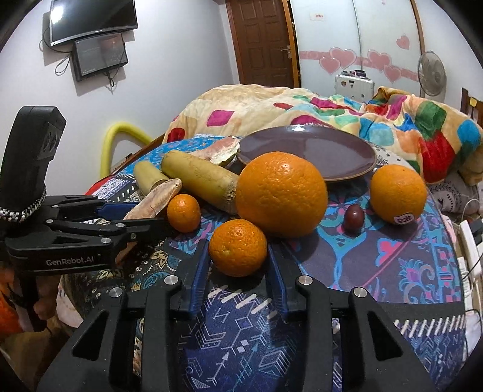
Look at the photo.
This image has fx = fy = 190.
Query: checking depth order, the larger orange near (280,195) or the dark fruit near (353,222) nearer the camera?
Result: the larger orange
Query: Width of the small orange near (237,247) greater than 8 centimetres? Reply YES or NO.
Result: NO
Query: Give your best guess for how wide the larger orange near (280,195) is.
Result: 5.9 centimetres
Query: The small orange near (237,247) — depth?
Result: 10.2 centimetres
